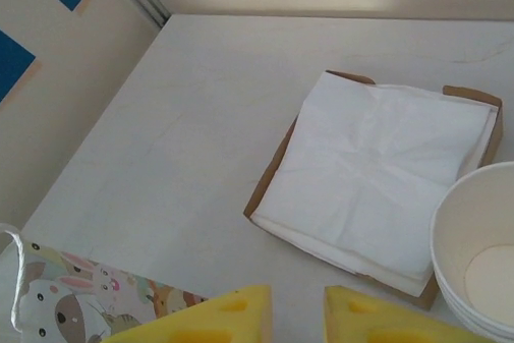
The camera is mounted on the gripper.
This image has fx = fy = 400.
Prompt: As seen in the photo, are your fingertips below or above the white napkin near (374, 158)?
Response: below

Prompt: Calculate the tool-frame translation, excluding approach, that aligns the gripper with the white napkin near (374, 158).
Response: right by 8 cm and down by 12 cm

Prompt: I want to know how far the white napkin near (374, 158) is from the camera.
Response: 42 cm

